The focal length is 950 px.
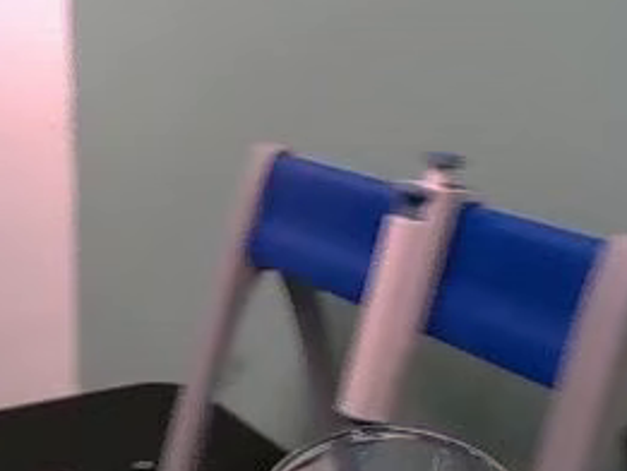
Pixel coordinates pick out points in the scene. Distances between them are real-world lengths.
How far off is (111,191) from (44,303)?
195 millimetres

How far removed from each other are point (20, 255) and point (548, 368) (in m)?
0.828

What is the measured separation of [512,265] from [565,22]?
161 mm

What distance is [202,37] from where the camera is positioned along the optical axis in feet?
2.767

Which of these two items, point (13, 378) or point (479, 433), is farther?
point (13, 378)

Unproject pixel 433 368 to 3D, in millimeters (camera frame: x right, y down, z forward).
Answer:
(81, 90, 632)

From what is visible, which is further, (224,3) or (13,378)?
(13,378)

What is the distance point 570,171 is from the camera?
52.3 cm

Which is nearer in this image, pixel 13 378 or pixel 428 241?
pixel 428 241

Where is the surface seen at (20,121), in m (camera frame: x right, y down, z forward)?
(-0.326, -0.127, 1.071)

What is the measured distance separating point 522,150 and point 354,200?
107mm

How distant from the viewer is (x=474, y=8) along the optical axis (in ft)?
1.876

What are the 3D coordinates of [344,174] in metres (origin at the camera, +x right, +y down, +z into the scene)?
(0.018, -0.035, 0.544)

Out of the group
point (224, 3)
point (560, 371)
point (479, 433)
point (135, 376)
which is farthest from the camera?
point (135, 376)

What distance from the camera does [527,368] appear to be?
41.9 cm

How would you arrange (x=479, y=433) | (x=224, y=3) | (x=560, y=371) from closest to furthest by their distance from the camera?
1. (x=560, y=371)
2. (x=479, y=433)
3. (x=224, y=3)

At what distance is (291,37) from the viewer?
0.732 metres

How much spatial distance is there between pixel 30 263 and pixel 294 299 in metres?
0.570

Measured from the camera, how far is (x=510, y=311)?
0.431 meters

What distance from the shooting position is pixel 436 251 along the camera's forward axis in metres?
0.454

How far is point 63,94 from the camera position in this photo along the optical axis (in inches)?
42.78

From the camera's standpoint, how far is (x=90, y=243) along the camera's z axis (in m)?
1.101

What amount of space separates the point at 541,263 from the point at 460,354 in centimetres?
19.8
